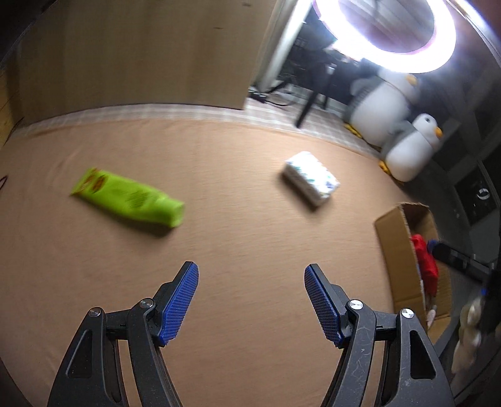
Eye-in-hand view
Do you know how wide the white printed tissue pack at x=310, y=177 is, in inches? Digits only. 3.1
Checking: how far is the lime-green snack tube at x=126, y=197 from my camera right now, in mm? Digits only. 177
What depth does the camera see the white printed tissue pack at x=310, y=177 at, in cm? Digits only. 24.9
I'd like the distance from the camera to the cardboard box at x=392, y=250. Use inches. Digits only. 9.7
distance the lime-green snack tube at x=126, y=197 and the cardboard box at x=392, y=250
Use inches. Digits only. 14.8
